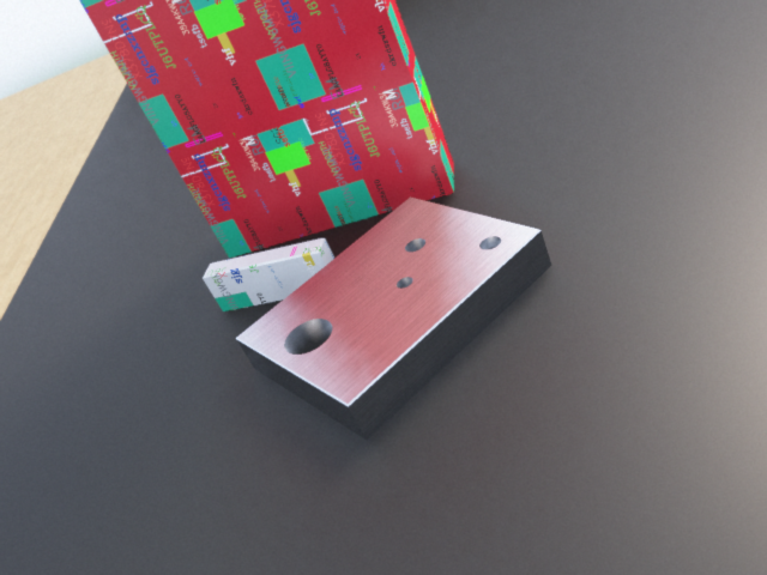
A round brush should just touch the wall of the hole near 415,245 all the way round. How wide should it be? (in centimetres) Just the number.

1

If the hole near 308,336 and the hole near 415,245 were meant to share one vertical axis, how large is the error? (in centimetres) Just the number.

6

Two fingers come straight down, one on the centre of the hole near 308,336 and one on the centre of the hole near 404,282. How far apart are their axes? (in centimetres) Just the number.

4

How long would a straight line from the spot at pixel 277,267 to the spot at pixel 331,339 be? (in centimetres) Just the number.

7

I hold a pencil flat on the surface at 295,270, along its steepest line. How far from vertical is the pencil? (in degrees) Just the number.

0

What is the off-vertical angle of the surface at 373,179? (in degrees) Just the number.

0

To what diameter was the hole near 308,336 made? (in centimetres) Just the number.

2

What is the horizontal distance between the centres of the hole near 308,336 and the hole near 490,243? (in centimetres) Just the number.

8

